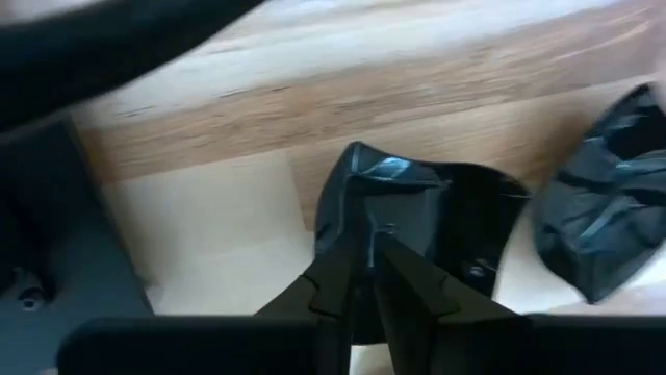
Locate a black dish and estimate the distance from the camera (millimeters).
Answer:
[423,225], 136 millimeters

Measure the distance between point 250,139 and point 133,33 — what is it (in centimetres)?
6.1

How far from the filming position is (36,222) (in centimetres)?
13.7

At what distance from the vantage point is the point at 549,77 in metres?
0.161

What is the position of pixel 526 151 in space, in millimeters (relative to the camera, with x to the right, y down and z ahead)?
(98, -20, 171)

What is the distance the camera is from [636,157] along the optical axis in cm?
15.1

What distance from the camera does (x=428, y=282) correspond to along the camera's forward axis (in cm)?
7.1

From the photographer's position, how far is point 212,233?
0.158m

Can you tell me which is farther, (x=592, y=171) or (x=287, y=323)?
(x=592, y=171)

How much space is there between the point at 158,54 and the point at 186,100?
21 mm

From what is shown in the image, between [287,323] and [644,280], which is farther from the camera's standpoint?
[644,280]

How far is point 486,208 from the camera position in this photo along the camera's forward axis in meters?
0.139

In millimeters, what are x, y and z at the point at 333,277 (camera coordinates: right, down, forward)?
(0, 19, 73)

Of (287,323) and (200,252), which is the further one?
(200,252)

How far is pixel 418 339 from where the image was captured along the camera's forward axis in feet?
0.219

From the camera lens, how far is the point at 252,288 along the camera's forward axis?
0.170 meters

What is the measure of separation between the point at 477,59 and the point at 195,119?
0.128 metres

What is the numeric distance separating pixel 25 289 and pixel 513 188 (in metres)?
0.185
